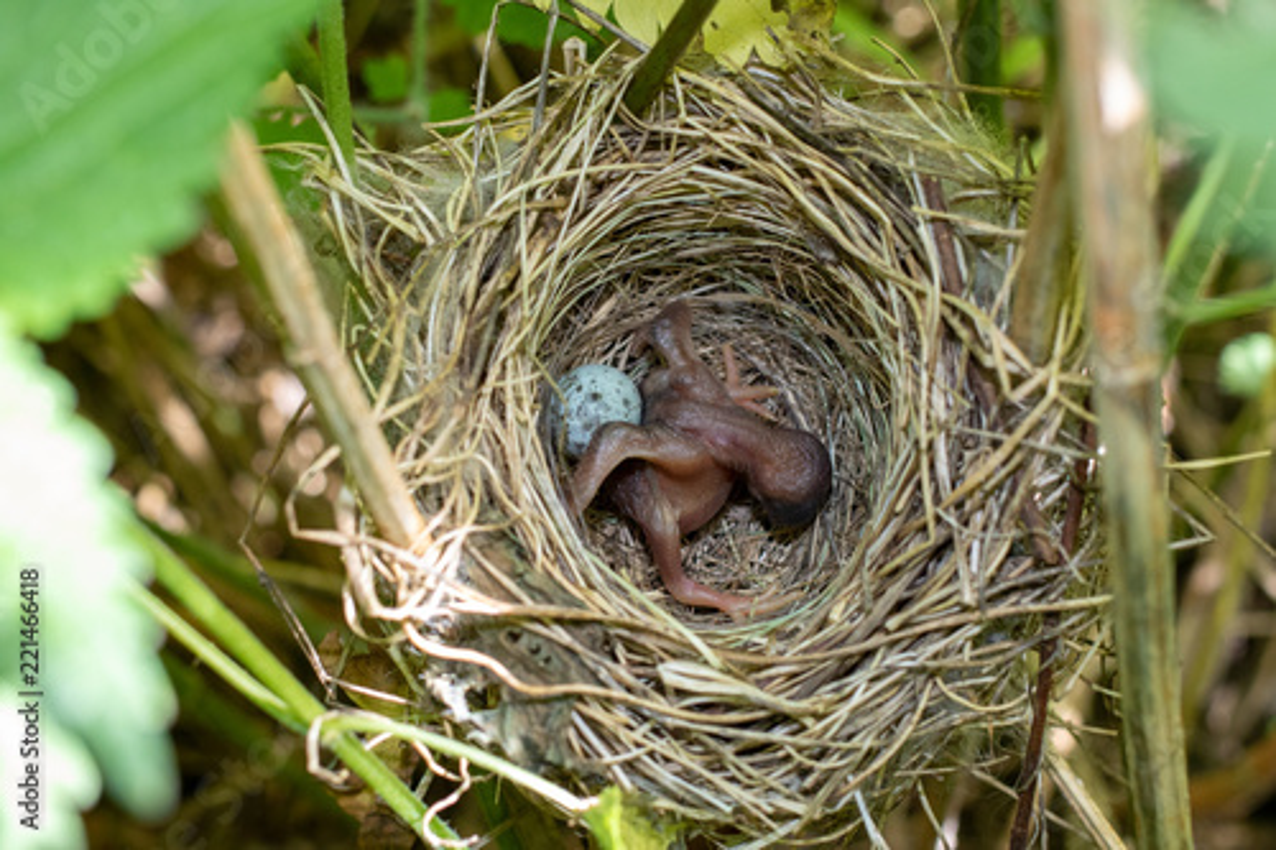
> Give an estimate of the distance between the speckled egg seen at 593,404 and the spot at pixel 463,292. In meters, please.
Approx. 0.044 m
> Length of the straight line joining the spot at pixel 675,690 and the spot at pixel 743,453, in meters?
Approx. 0.065 m
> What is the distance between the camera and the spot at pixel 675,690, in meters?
Approx. 0.200 m
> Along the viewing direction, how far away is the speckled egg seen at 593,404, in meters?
Approx. 0.248 m
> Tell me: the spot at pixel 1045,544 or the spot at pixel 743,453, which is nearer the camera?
The spot at pixel 1045,544
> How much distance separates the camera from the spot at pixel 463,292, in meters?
Approx. 0.211 m
